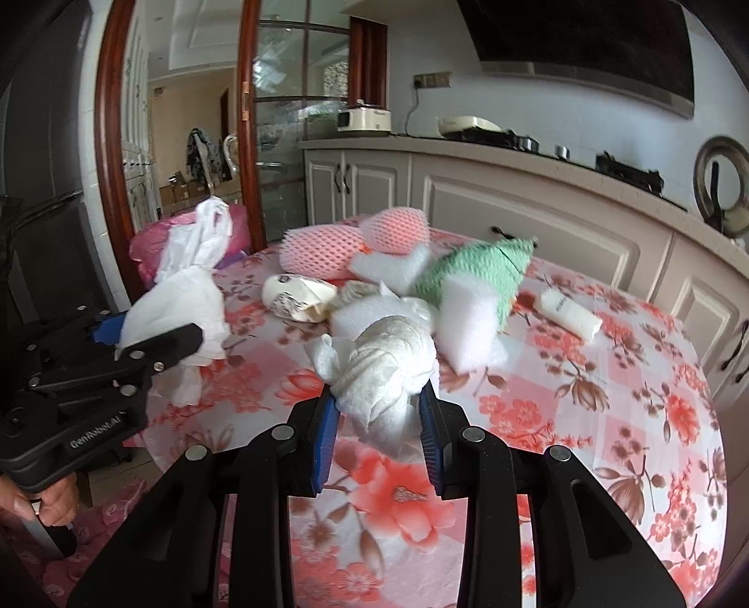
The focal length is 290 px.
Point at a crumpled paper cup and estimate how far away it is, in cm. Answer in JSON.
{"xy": [300, 297], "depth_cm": 29.2}
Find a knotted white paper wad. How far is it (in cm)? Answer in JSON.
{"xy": [389, 370], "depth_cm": 9.9}
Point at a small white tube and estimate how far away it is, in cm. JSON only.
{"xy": [569, 318], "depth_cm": 30.3}
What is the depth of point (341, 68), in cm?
128.7
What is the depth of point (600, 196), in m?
0.419
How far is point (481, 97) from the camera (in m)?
0.998
